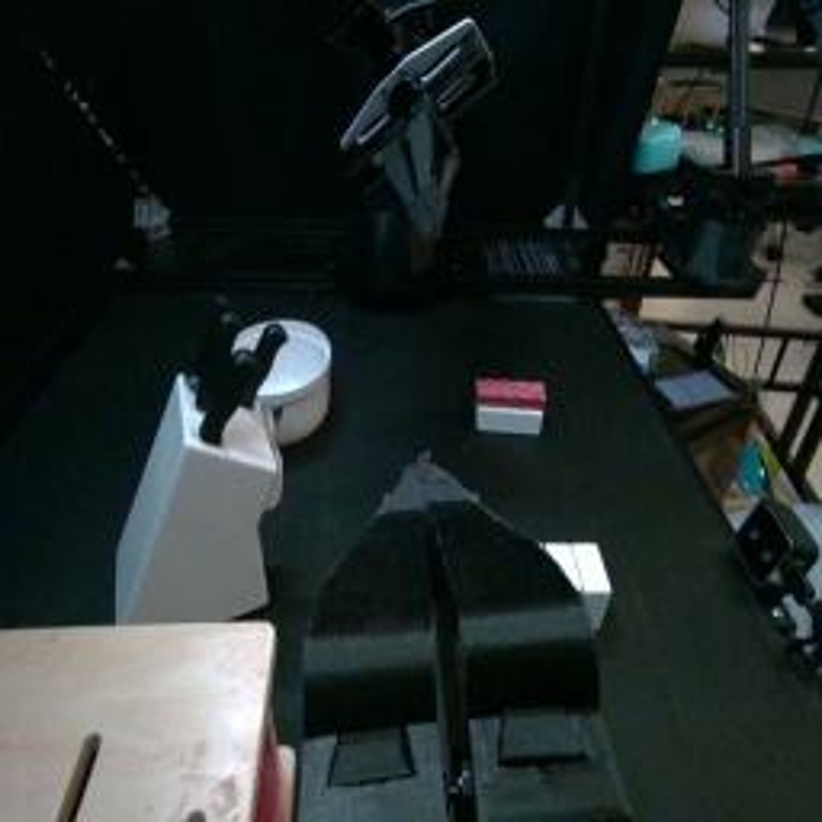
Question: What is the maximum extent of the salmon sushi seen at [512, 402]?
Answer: 2.8 in

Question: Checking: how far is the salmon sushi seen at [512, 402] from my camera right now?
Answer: 20.7 in

